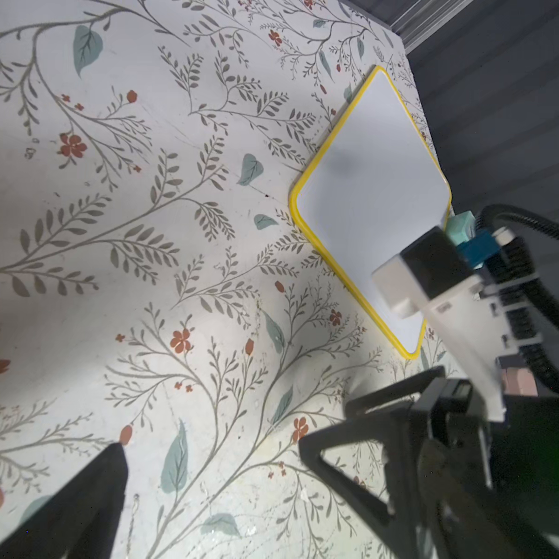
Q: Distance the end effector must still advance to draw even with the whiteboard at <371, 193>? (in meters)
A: 0.283m
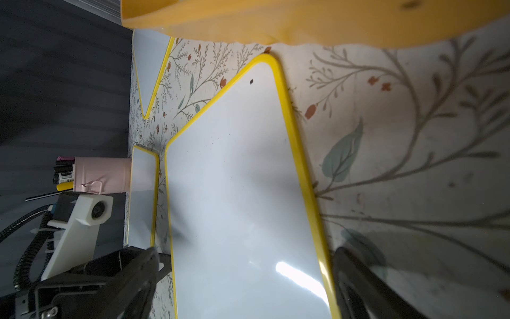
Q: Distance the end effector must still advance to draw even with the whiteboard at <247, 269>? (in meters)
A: 0.028m
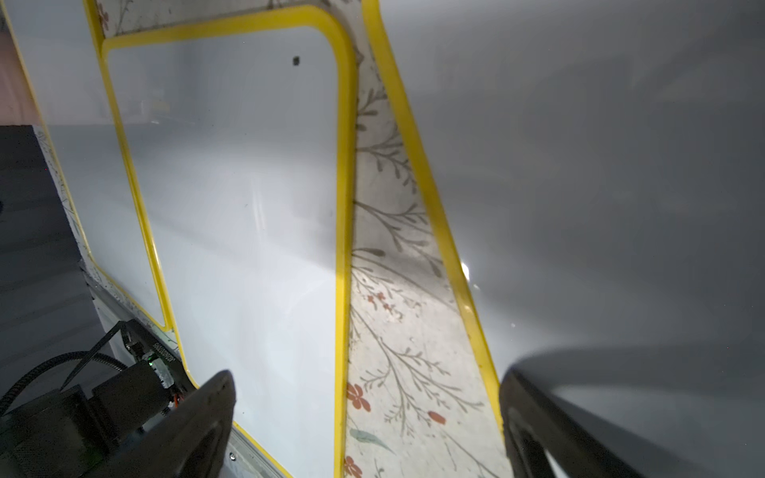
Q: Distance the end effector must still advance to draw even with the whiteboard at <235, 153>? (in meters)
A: 0.083m
